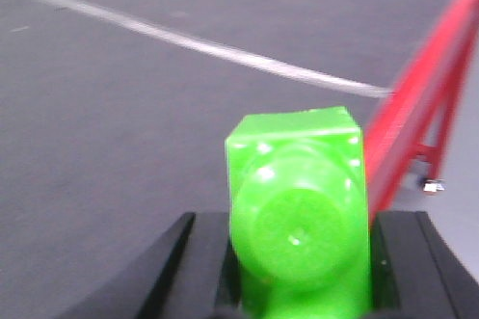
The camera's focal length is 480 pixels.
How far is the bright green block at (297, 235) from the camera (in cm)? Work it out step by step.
Physical size ≈ 2.9 cm
Edge pixels: (232, 240), (367, 230)
Apparent size = sqrt((367 - 232)^2 + (240 - 230)^2) = 135 px
Distance from the camera = focal length * physical size / apparent size = 480 * 2.9 / 135 = 10.3 cm
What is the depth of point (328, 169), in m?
0.101
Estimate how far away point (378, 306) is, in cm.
10.6
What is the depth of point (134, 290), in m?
0.085
